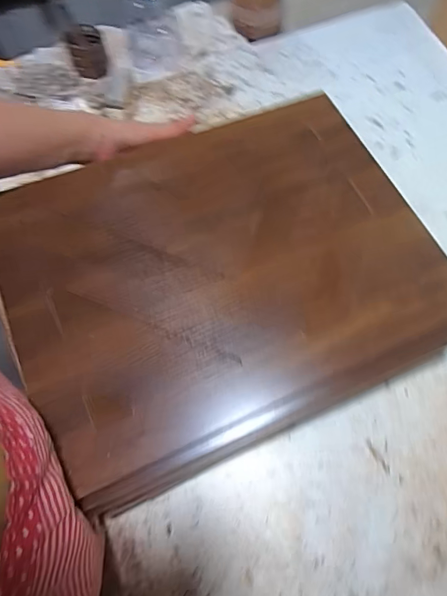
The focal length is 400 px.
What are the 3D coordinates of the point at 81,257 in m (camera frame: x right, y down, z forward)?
(-0.142, -0.040, 0.420)

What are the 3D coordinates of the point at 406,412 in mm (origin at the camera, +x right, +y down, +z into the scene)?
(226, 142, 464)

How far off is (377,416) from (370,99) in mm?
552

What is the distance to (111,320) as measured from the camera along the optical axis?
1.276 feet

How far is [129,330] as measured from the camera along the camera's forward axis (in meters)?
0.384

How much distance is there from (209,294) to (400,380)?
272 millimetres

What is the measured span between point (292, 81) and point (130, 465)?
70.2cm

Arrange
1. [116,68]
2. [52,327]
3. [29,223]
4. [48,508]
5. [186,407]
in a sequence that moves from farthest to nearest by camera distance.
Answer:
[116,68], [29,223], [52,327], [186,407], [48,508]

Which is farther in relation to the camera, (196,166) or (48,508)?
(196,166)

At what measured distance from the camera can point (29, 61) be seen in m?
0.795

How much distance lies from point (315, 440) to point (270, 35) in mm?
732

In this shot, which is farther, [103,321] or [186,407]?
[103,321]

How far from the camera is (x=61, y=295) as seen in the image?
39.9 cm

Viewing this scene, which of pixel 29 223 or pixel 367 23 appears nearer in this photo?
pixel 29 223

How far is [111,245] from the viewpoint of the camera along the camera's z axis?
42.9 cm

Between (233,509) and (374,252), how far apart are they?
320 mm

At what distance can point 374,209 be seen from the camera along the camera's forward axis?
43.2 cm

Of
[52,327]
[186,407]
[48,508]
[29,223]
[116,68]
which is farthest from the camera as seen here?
[116,68]

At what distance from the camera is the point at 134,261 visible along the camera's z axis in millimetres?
418

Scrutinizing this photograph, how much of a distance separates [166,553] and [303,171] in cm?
44.8

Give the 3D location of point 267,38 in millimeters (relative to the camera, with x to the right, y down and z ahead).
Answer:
(85, -480, 772)

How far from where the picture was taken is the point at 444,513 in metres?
0.417

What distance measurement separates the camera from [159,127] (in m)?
0.484
